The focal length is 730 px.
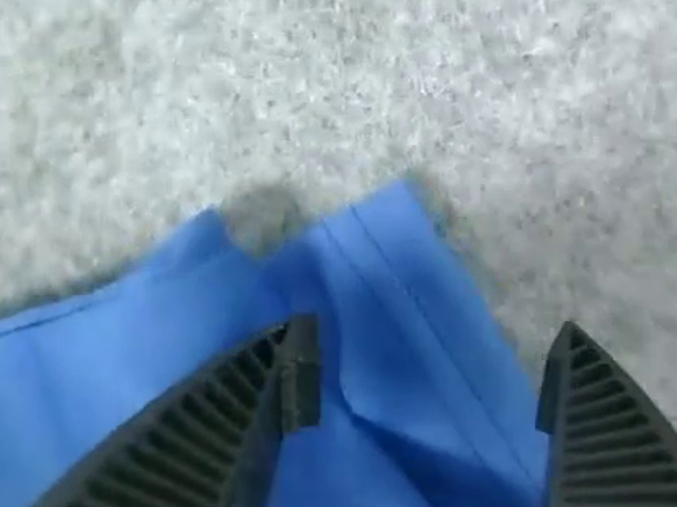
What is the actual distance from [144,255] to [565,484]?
8.8 centimetres

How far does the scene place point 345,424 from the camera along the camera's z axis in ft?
0.453

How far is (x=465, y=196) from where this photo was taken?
13.8 cm

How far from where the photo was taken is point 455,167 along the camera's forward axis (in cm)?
13.7

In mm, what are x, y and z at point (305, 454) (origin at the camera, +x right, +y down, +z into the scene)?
(-6, 36, 136)

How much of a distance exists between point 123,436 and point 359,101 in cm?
7.1

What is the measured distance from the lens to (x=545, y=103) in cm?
13.4

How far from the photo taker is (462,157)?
0.448ft

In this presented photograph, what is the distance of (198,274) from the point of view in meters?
0.133

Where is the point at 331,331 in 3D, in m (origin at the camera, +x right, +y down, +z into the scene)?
(-0.001, 0.015, 0.142)

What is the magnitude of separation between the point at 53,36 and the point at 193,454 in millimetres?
81

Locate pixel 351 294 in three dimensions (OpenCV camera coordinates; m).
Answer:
(0.002, 0.008, 0.140)

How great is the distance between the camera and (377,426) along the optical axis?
14.2 centimetres

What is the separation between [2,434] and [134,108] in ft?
0.204

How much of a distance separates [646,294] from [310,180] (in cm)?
6.9

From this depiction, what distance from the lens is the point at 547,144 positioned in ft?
0.445

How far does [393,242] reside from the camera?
0.453ft

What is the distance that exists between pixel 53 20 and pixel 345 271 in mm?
69
